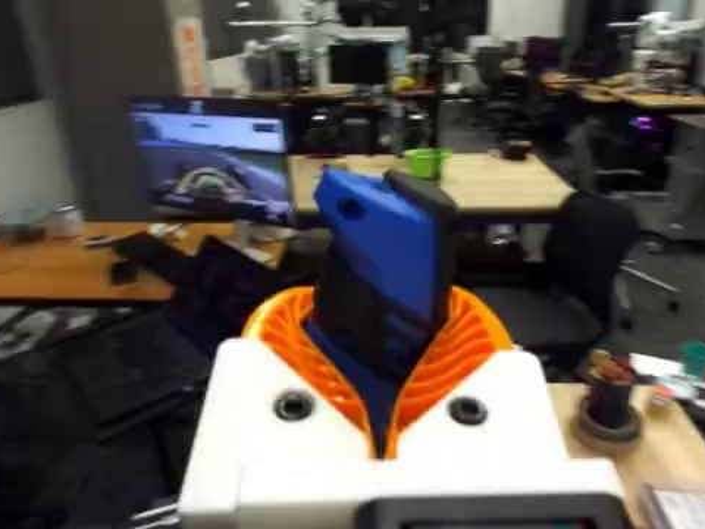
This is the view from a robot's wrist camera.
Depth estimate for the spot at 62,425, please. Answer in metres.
~2.14 metres
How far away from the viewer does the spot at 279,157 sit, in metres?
~1.45 metres
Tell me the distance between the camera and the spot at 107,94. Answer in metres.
~2.83 metres
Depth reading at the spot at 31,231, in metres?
~1.85 metres
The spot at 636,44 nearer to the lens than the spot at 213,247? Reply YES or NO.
NO
